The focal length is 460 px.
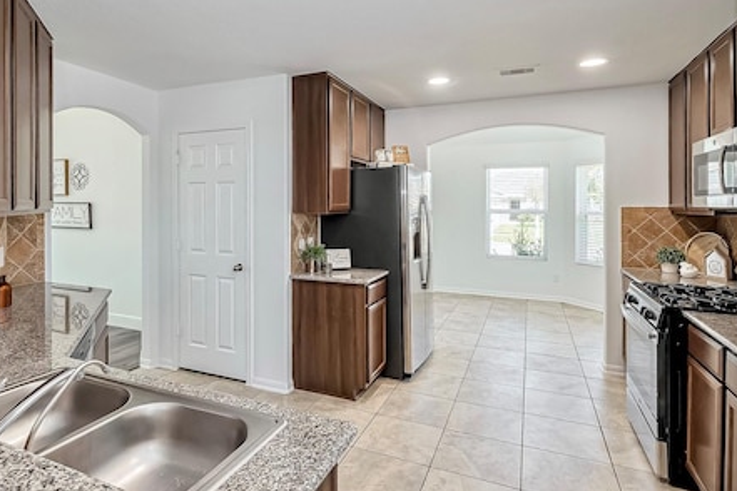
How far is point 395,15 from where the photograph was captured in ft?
7.91

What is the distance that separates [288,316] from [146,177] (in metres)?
1.76

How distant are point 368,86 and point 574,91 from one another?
1769mm

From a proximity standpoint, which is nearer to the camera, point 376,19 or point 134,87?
point 376,19

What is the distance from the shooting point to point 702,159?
2805 mm

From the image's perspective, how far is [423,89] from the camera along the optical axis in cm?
389

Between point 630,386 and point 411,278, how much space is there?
163 cm

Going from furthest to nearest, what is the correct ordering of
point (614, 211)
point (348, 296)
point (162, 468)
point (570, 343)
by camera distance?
point (570, 343) > point (614, 211) > point (348, 296) > point (162, 468)

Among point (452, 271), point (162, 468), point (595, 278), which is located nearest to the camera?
point (162, 468)

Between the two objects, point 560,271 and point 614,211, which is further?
point 560,271

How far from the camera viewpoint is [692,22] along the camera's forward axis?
266cm

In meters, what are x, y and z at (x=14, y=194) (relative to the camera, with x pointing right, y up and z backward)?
(-1.39, 0.20, -1.67)

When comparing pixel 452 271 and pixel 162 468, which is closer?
pixel 162 468

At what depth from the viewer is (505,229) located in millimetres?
7392

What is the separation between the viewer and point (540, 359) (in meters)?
4.45

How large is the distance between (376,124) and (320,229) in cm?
124

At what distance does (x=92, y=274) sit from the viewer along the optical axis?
5.34m

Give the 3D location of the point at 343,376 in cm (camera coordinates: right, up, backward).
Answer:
(-20, -97, -343)

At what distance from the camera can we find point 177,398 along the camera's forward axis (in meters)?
1.25

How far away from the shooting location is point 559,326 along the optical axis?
223 inches

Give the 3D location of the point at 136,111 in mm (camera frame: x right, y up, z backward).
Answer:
(-1933, 1118, -3618)

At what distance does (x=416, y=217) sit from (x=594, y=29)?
1857 mm

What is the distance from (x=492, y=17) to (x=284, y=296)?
233 cm
